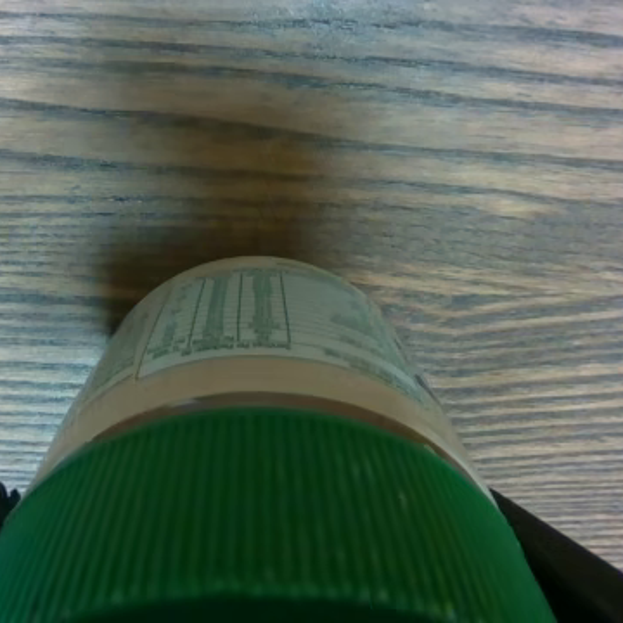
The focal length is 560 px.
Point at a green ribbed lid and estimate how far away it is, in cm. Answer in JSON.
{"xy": [251, 513], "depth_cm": 5.6}
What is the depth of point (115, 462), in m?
0.06
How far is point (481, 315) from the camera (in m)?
0.12
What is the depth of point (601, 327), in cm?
12.3
